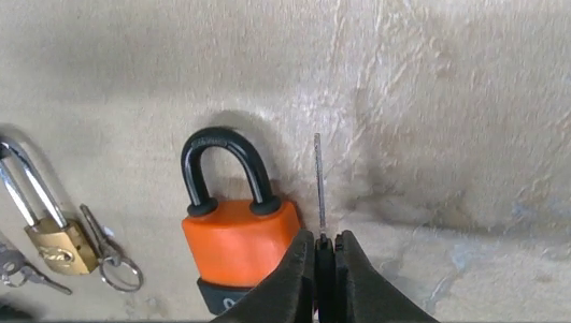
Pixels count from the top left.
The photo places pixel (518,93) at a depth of 4.6 in.
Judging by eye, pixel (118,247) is 9.0 in from the camera.
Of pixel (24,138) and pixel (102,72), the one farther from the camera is pixel (24,138).
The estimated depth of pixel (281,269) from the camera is 4.2 in.
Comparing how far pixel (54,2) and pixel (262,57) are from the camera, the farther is pixel (54,2).
